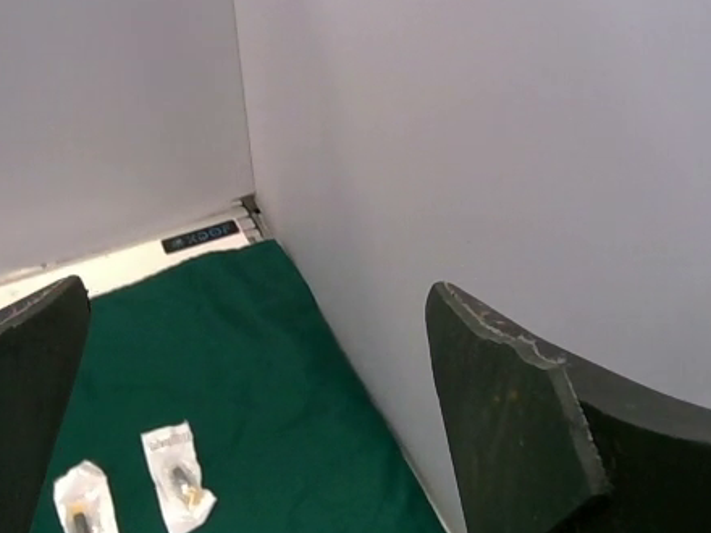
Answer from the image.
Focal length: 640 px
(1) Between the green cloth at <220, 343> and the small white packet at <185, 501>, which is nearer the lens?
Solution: the small white packet
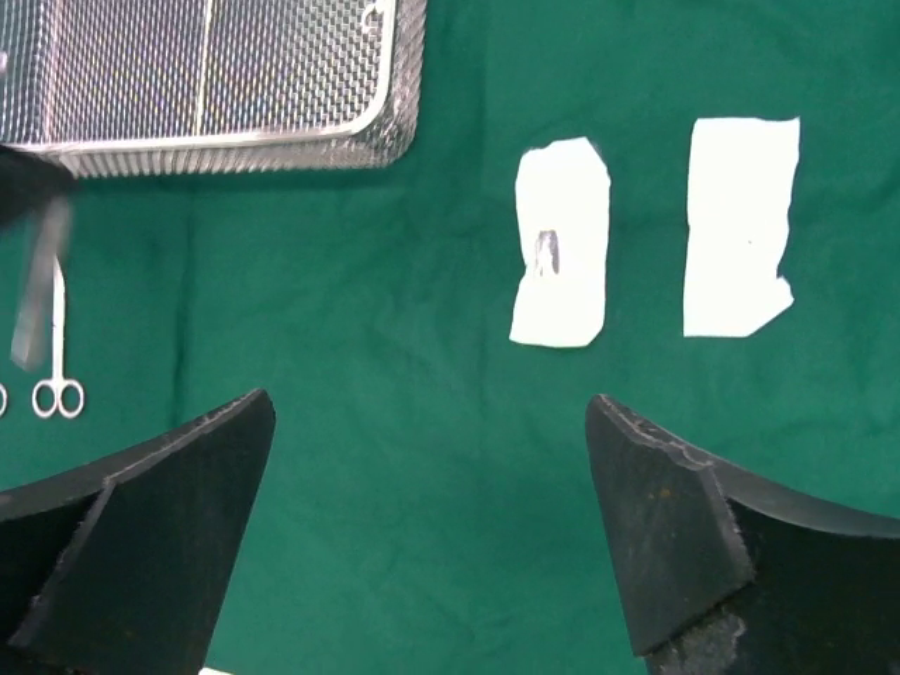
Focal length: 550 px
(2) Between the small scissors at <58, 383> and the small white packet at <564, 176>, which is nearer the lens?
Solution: the small white packet
